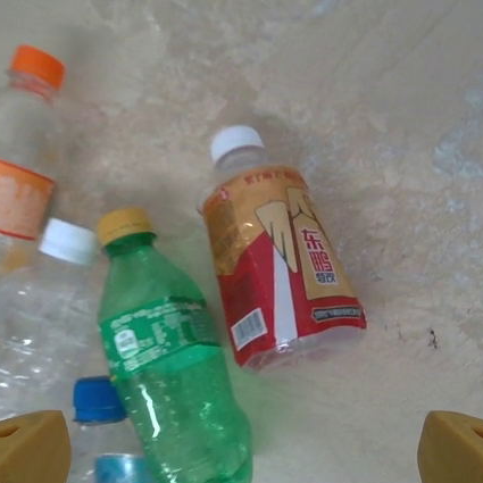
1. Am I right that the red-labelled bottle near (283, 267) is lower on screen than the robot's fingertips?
No.
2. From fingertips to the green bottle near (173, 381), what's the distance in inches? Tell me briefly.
That's about 5.1 inches.
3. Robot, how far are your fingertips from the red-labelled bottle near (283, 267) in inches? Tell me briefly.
Looks like 4.4 inches.
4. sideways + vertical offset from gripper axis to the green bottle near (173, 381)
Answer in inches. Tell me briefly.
Go 1.4 inches to the left and 2.9 inches down.
